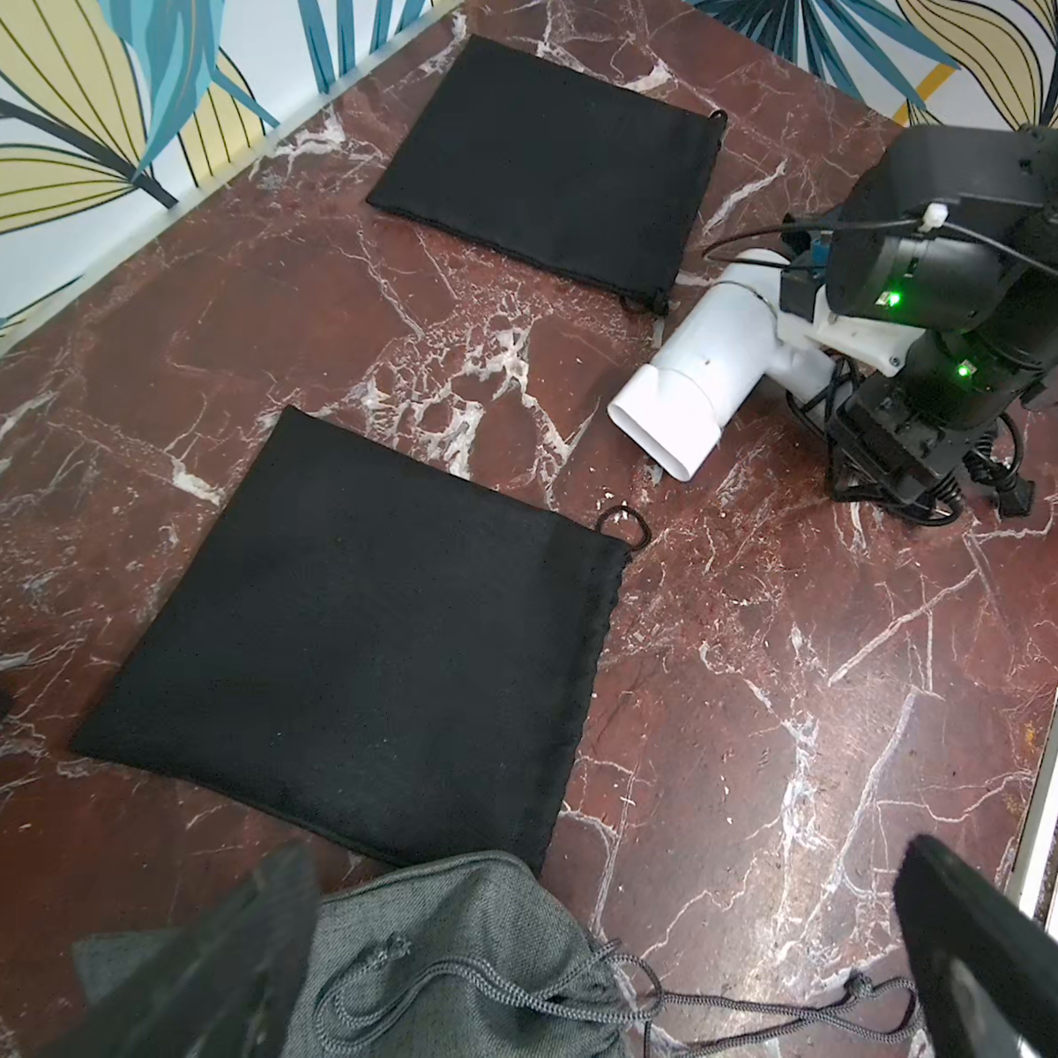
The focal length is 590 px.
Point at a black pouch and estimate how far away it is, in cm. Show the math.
Position in the image: (547, 163)
Edges: (416, 122), (696, 214)
Apparent span = sqrt((696 - 416)^2 + (214 - 122)^2) = 295 px
Real span: about 24.5 cm
Distance from the camera = focal length * real span / apparent span = 590 * 24.5 / 295 = 49.0 cm
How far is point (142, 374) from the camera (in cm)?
39.7
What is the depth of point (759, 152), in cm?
55.0
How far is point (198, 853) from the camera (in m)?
0.310
